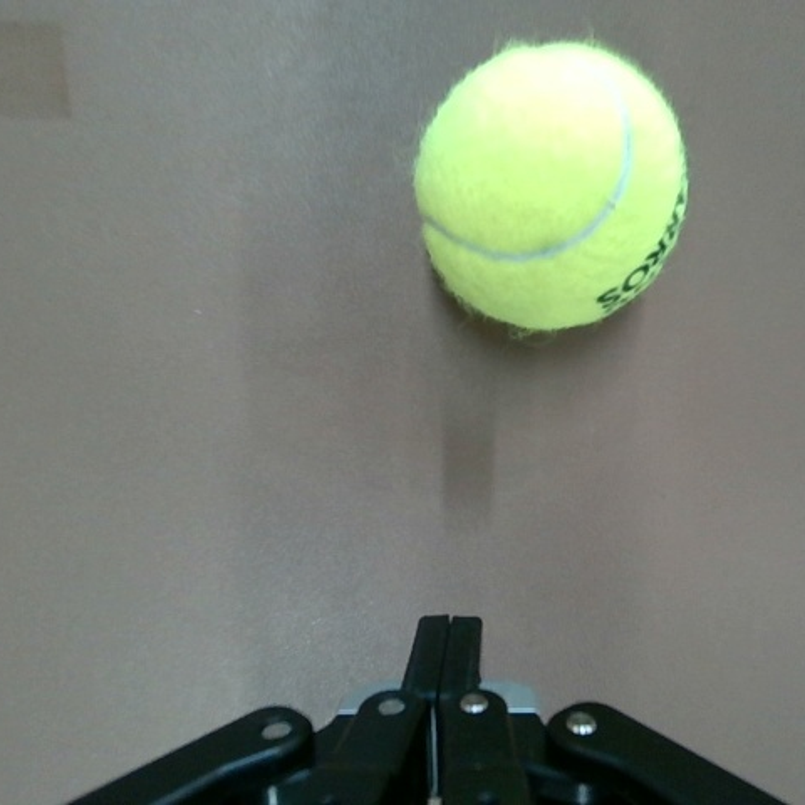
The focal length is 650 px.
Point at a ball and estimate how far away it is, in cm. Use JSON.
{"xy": [549, 185], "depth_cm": 14.0}
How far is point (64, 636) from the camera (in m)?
0.19
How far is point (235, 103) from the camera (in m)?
0.18
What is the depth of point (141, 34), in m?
0.17
